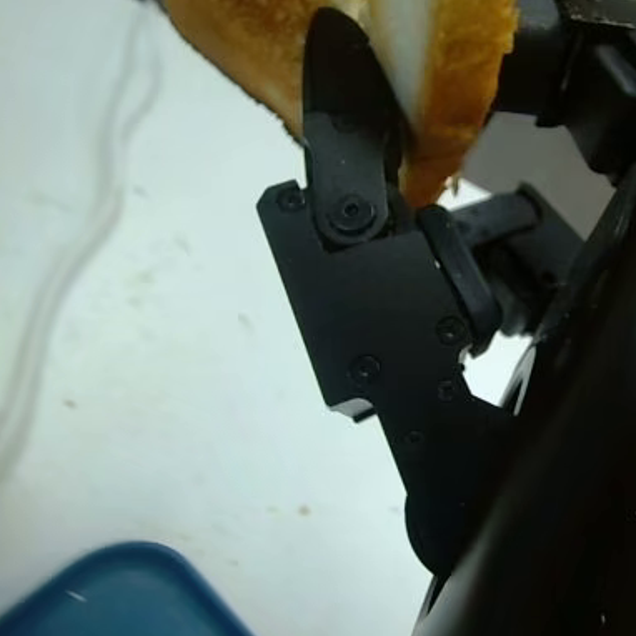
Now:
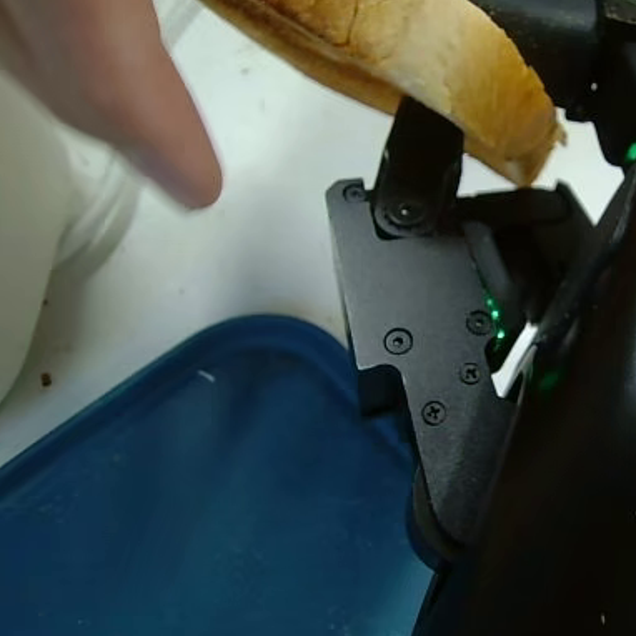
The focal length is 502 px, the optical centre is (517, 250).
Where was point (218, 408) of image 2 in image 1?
[78, 624]
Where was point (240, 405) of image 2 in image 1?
[96, 620]
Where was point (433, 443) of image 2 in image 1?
on the gripper
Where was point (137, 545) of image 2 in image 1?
out of view
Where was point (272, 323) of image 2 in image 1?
[130, 545]
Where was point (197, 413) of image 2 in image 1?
[59, 629]
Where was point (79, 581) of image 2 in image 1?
out of view
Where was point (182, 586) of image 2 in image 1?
out of view
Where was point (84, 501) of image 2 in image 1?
out of view
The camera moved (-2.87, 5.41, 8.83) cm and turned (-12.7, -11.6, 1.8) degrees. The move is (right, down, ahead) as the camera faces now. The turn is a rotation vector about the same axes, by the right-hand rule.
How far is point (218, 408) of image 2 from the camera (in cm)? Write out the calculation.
Match in image 1: (78, 624)
Lens distortion: too large to triangulate
Depth ≈ 17.0 cm
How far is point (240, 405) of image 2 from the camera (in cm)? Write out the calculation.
Match in image 1: (96, 620)
Lens distortion: too large to triangulate
Depth ≈ 17.2 cm
